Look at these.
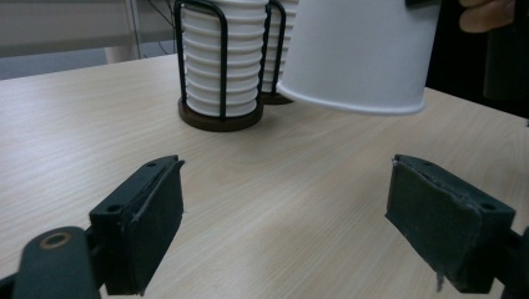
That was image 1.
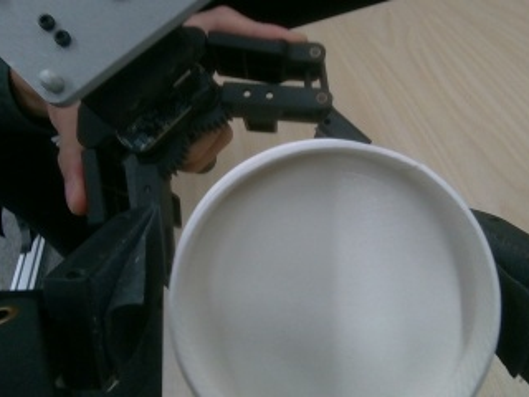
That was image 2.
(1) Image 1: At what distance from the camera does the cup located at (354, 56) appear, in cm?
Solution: 14.6
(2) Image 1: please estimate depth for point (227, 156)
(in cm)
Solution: 25.8
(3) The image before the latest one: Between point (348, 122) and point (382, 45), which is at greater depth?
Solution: point (348, 122)
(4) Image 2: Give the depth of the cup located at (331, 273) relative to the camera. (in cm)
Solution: 7.6
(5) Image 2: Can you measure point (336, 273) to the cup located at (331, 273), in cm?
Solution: 0.1
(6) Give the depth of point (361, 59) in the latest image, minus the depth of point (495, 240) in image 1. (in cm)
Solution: 28.4
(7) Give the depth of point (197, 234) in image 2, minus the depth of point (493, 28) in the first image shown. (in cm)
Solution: -10.7
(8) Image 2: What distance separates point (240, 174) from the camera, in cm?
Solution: 7.3
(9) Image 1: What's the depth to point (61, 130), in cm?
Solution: 26.4
